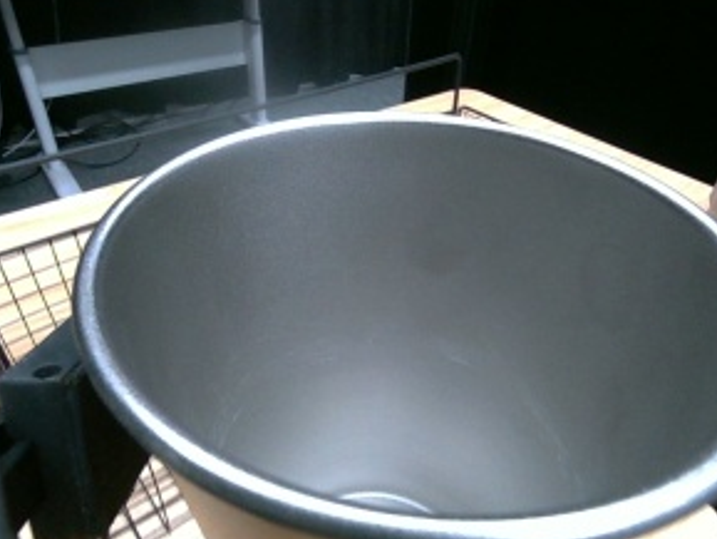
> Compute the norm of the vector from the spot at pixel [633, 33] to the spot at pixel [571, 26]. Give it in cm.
Best guess: 15.9 cm.
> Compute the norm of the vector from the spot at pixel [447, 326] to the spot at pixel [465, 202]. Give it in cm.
Best guess: 2.9 cm.
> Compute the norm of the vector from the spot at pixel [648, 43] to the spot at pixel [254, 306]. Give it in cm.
Best guess: 130.7 cm.
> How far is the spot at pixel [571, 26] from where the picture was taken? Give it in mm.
Roughly 1273 mm from the viewpoint.
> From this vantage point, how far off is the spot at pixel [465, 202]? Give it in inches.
Somewhere near 3.8 in.
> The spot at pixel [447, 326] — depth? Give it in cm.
Estimated at 11.4 cm.
